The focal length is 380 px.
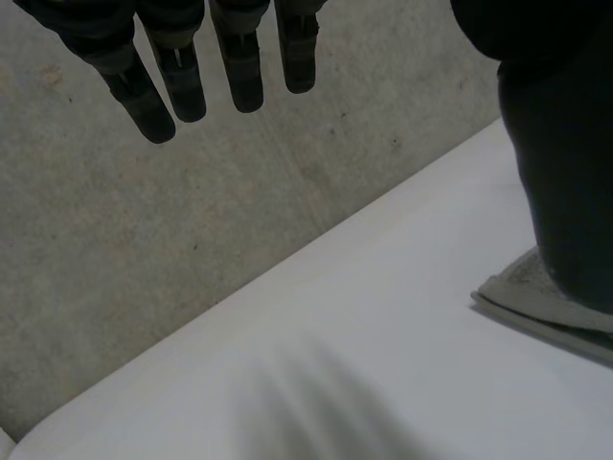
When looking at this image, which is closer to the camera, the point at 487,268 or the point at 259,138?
the point at 487,268

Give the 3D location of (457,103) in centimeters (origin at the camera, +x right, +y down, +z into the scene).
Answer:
(31.0, -27.0, 77.4)

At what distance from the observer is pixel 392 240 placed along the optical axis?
511mm

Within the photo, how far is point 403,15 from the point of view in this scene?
2.332 feet

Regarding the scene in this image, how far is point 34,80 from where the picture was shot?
0.514m

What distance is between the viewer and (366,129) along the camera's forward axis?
0.703 metres

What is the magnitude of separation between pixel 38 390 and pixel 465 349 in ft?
1.955

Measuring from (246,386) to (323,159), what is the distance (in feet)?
1.401

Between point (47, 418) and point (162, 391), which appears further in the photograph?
point (47, 418)

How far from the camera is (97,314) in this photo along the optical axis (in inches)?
22.32

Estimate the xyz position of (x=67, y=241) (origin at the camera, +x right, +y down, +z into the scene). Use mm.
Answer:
(-350, 13, 545)

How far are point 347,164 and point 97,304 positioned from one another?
18.68 inches

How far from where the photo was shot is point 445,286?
0.361m

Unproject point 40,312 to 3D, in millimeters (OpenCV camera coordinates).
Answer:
(-387, 116, 541)

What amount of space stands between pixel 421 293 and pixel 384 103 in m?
0.461

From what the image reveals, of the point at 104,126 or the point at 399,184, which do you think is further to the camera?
the point at 399,184

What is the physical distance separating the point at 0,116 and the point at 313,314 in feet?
1.632

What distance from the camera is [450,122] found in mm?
771

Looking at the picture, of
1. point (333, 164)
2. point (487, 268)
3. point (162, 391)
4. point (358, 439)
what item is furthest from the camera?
point (333, 164)

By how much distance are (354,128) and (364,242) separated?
251 mm

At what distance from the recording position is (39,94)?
51.8 cm

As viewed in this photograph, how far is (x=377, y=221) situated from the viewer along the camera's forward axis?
602 millimetres

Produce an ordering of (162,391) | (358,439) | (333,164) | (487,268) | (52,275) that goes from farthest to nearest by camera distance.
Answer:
1. (333,164)
2. (52,275)
3. (162,391)
4. (487,268)
5. (358,439)
